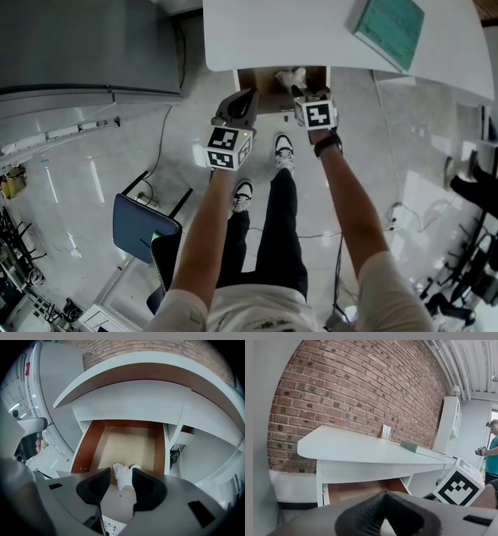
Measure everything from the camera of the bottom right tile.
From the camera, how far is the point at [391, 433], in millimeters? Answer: 924 millimeters
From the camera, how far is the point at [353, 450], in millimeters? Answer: 151 millimeters
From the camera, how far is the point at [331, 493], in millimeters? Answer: 248 millimeters
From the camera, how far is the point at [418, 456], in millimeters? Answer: 282 millimeters
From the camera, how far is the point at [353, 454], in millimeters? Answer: 128 millimeters
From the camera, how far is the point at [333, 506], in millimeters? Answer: 66 millimeters
